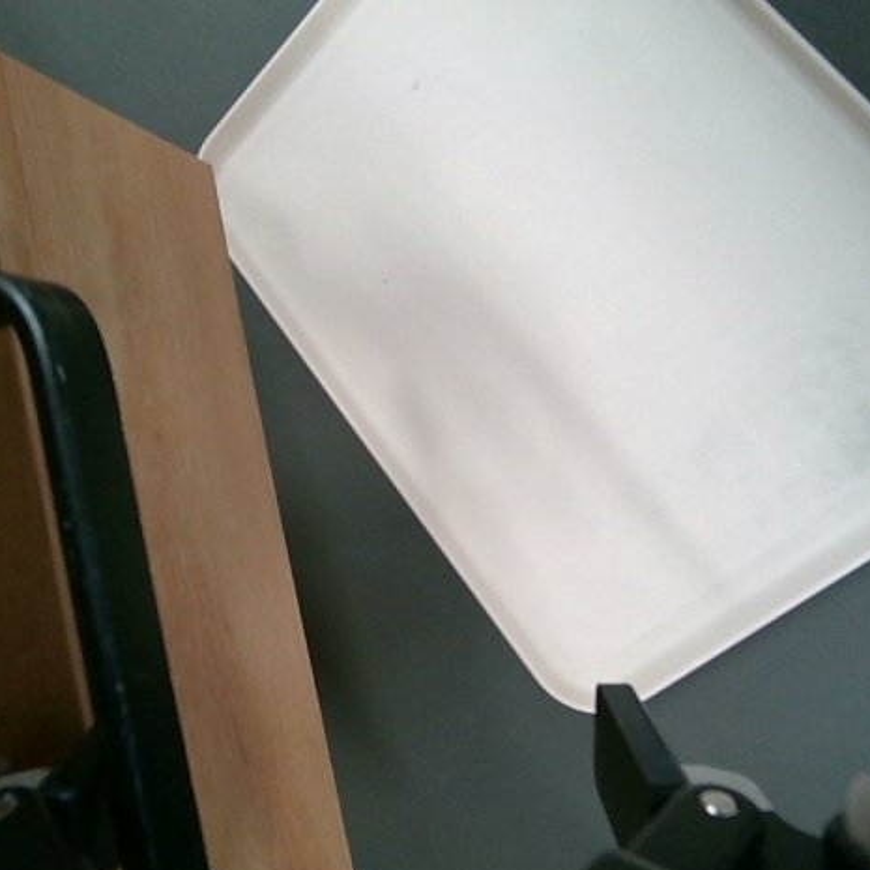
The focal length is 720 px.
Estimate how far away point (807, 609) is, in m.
0.321
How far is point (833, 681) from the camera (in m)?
0.319
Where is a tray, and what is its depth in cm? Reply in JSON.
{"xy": [655, 319], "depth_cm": 33.8}
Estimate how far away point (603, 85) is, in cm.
34.0
